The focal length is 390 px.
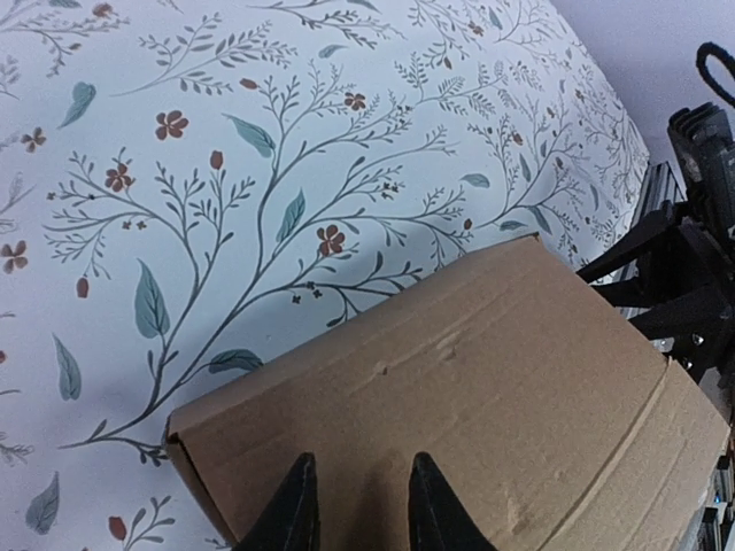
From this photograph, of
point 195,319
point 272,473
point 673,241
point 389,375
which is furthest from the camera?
point 673,241

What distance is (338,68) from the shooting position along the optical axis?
0.700 feet

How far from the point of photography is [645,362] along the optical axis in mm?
133

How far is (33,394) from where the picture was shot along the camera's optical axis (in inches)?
4.40

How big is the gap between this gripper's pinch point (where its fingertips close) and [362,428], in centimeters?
1.6

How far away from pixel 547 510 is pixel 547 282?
0.094 m

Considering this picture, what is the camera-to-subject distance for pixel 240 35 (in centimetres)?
18.7

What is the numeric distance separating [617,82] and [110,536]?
2.300 ft

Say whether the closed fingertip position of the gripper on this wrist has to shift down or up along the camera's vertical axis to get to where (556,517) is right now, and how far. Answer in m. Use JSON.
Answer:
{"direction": "down", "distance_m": 0.023}

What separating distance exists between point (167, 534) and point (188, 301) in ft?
0.333

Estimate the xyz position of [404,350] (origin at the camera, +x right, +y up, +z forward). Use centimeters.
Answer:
(1.3, -2.7, 12.7)

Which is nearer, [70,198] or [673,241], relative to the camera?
[70,198]

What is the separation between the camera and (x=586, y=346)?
136 millimetres

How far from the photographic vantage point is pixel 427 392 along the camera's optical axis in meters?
0.118

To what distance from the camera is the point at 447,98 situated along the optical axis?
9.93 inches

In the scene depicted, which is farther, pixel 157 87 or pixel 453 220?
pixel 453 220

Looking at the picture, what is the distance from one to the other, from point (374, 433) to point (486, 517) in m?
0.042

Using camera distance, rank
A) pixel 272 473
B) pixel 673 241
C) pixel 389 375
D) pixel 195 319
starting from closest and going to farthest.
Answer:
pixel 272 473 → pixel 389 375 → pixel 195 319 → pixel 673 241

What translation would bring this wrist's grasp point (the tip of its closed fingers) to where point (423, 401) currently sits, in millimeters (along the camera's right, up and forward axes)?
(18, 12, 23)

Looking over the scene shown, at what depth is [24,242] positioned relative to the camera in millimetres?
121

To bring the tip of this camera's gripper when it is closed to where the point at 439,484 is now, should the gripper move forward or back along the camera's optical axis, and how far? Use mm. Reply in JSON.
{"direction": "back", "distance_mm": 18}

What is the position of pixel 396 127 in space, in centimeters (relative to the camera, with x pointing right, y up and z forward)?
(2.0, 8.5, 22.3)

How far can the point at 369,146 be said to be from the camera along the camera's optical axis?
0.691ft

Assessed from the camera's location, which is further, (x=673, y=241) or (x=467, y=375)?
(x=673, y=241)

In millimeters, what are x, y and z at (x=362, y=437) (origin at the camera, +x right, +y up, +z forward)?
(0, -48, 106)

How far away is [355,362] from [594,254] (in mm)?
277

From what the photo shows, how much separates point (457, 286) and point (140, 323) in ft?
0.419
